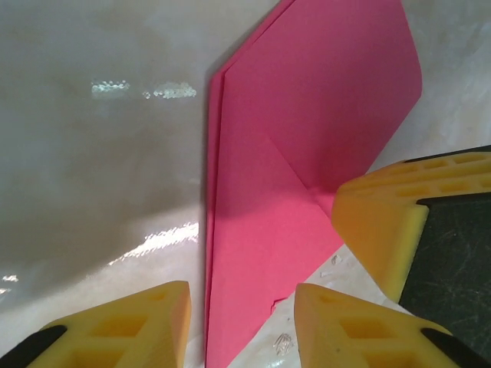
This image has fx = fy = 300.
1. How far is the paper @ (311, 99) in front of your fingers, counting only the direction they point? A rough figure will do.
6 cm in the pointing direction.
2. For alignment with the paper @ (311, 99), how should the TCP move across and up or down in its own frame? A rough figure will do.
Move the gripper 3 cm right and 5 cm up.
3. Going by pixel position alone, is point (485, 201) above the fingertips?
Yes.
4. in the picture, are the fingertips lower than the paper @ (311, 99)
Yes.
